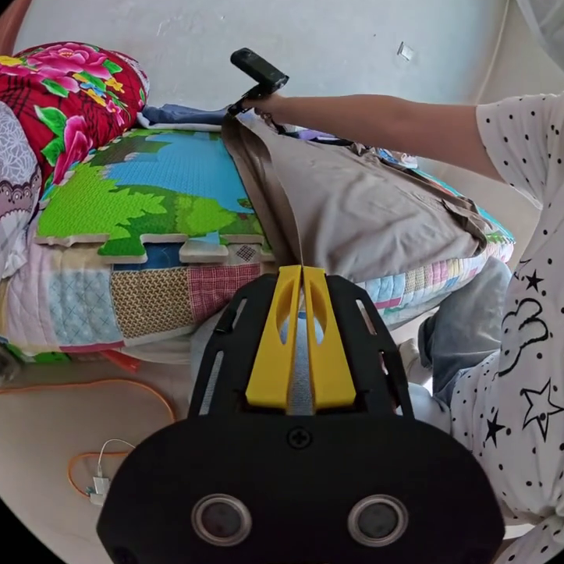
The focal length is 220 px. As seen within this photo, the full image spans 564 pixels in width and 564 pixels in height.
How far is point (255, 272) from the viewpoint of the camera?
252 mm

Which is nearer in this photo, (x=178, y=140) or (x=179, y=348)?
(x=179, y=348)

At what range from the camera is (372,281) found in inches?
12.71

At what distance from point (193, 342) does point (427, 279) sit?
42.9cm

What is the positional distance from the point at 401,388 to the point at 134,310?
23.9 centimetres

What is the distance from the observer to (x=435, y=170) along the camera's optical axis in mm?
1621

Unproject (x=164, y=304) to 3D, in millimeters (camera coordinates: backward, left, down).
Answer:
(-215, 123, 25)

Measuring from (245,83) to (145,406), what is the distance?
1453 millimetres

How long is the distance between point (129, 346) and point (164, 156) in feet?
1.170

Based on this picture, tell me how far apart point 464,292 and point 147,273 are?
2.704 feet

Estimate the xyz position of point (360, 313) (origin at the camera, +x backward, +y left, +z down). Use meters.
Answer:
(-0.088, -0.033, 0.014)

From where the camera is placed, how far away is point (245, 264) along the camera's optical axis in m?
0.248

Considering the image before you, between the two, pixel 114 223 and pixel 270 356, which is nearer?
pixel 270 356

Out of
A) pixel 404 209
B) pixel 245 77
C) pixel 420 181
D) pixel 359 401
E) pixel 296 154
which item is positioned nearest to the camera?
pixel 359 401

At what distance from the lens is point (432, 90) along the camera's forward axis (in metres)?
1.017

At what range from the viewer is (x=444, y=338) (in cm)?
56.5

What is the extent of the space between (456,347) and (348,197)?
54.3cm

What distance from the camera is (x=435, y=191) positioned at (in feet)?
2.140

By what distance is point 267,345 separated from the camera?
0.263 ft

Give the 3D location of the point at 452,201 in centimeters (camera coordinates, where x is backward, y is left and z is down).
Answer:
(-61.9, -62.1, -28.8)

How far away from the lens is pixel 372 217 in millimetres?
369

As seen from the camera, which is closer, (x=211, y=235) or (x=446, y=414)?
(x=211, y=235)

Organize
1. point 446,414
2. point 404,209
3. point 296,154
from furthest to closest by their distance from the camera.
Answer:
point 296,154 > point 404,209 > point 446,414
